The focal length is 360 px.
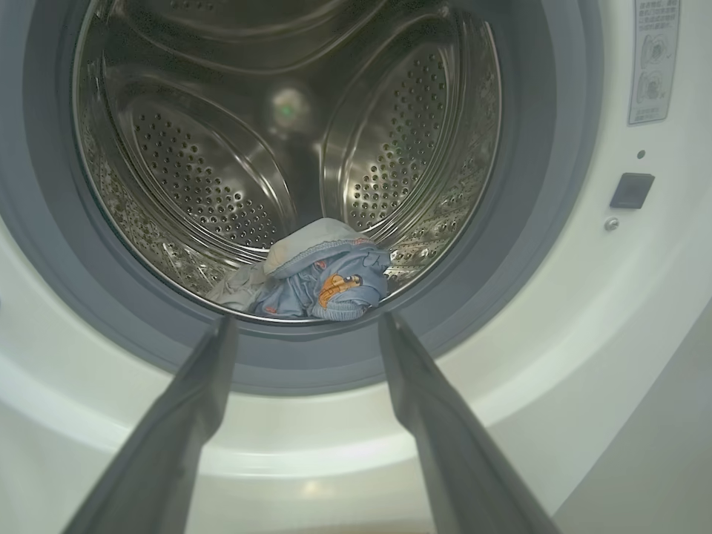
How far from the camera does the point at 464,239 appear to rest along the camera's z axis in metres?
0.283

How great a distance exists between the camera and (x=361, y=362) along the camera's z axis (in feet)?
0.882

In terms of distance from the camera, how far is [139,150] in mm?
499

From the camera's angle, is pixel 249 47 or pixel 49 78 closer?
pixel 49 78

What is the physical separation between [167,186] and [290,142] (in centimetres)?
20.0

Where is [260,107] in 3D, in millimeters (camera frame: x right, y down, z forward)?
(-131, -220, 499)

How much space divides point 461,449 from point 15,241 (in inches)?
9.52

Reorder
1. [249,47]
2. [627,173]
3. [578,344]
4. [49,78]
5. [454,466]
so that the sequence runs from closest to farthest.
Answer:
[454,466] < [49,78] < [627,173] < [578,344] < [249,47]

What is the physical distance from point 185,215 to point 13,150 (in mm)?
402

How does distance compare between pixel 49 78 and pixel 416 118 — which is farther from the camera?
pixel 416 118

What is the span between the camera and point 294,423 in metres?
0.287

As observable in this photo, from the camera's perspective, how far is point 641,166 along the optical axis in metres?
0.230

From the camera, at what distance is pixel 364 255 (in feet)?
1.100

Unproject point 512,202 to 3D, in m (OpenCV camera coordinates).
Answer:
(0.100, -0.041, 0.244)

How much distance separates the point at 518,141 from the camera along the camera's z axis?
23.2 centimetres

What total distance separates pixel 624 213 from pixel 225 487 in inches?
14.10

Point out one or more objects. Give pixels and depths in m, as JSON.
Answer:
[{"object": "clothes", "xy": [326, 279], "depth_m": 0.324}]

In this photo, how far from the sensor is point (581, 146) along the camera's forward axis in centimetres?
21.5
